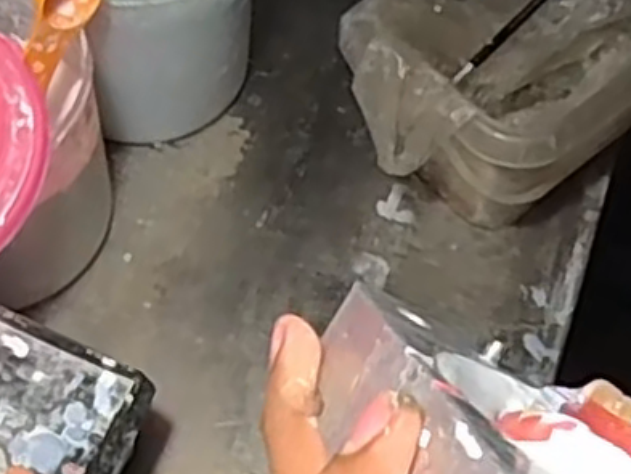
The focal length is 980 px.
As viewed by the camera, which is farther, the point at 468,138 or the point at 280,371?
the point at 468,138

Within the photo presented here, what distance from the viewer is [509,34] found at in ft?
2.021

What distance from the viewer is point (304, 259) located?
63.0cm

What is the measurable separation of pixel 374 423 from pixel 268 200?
483 mm

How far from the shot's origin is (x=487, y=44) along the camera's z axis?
621mm

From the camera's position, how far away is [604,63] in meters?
0.639

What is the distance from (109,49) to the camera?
567 millimetres

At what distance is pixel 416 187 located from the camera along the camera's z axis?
653mm

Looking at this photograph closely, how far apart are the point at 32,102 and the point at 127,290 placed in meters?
0.166

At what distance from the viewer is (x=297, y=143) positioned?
0.673 m

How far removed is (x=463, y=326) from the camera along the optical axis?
612mm

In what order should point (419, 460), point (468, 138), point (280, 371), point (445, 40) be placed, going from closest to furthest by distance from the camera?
1. point (419, 460)
2. point (280, 371)
3. point (468, 138)
4. point (445, 40)

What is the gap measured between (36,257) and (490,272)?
28.7 centimetres

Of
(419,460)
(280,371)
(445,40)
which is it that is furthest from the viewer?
(445,40)

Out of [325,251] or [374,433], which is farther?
[325,251]

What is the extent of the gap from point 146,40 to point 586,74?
0.284 m

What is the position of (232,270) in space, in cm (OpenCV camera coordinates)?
(-5.3, 2.1, 62.5)

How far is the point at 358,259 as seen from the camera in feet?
2.060

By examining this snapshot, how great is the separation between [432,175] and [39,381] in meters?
0.290

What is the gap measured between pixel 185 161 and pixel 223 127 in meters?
0.037

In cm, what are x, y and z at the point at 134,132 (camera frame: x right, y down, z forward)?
(-12.1, -7.0, 64.8)

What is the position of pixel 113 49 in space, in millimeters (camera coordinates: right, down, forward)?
(-119, -110, 568)

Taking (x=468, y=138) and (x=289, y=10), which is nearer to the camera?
(x=468, y=138)
